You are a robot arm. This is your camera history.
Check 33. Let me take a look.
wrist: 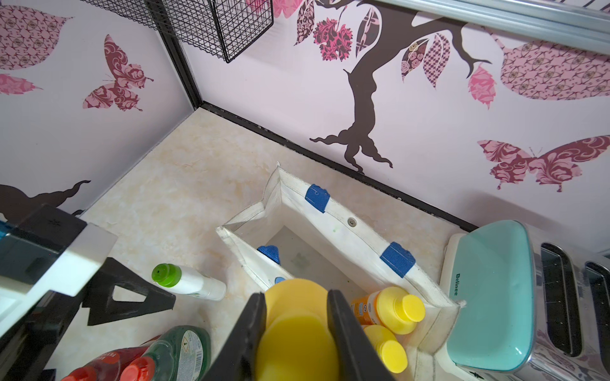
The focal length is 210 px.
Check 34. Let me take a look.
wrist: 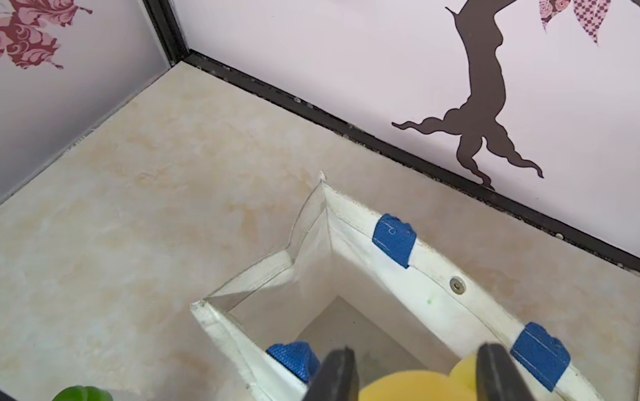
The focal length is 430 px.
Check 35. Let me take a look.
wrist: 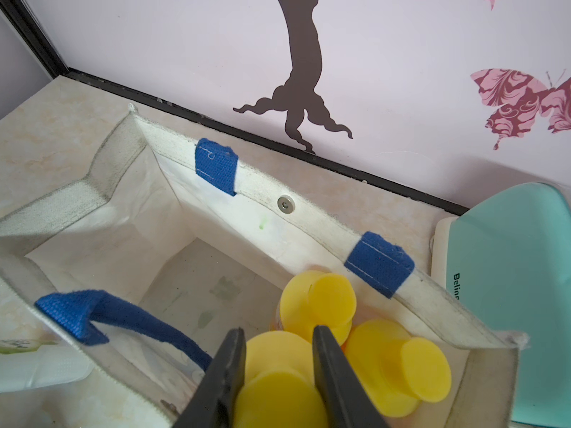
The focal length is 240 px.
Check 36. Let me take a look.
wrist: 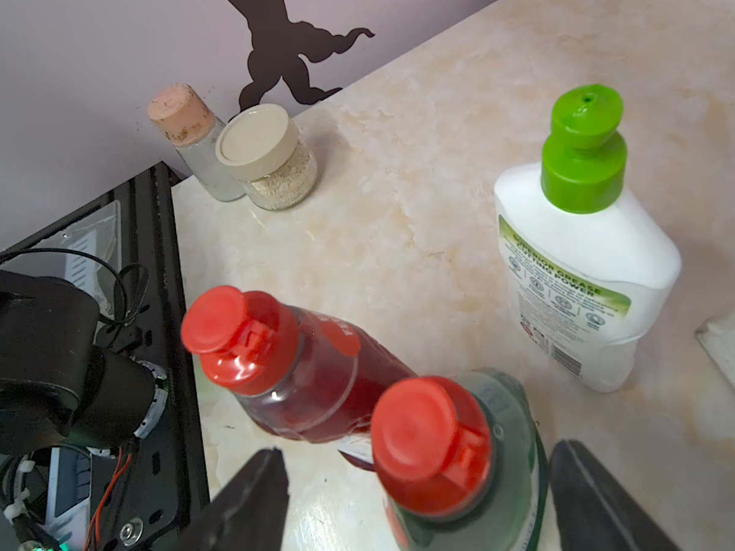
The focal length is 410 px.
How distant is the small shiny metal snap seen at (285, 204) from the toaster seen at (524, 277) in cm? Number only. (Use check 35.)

27.0

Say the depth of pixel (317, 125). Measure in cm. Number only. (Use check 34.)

74.0

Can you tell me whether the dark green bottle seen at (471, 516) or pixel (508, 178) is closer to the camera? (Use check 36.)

dark green bottle seen at (471, 516)

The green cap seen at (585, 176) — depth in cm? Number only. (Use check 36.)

13.6

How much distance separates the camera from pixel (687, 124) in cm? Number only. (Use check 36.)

32.6

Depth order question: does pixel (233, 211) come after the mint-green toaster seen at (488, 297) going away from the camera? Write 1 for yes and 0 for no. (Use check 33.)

1

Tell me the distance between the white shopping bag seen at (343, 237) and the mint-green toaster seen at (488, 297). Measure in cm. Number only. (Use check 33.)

26.2

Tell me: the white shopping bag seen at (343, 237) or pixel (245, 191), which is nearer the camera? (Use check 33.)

white shopping bag seen at (343, 237)

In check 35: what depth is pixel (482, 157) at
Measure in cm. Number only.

43.3

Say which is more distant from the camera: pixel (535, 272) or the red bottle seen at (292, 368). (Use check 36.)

pixel (535, 272)

